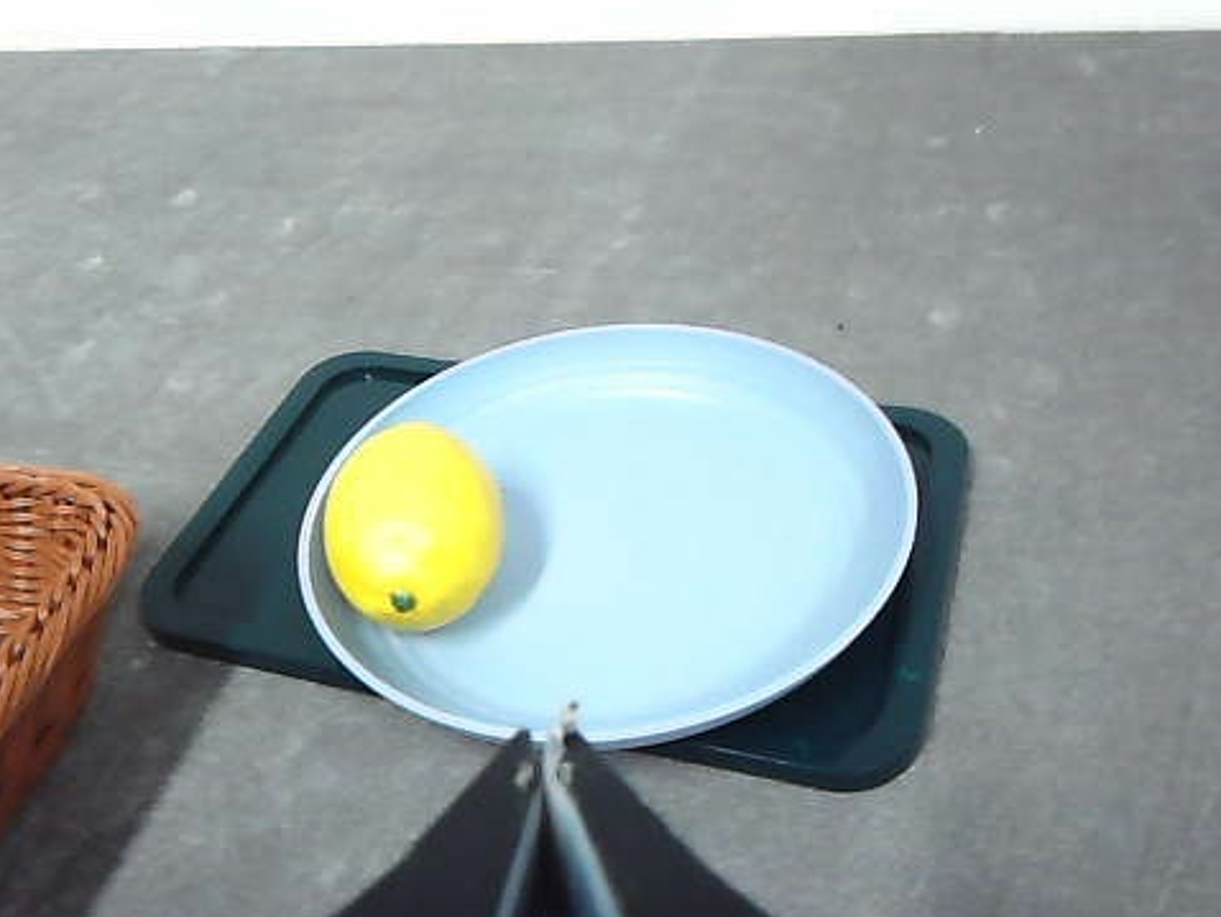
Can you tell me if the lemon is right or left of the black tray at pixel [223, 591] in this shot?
right

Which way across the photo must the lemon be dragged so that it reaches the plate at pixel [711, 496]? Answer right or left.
right

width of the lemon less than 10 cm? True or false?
true

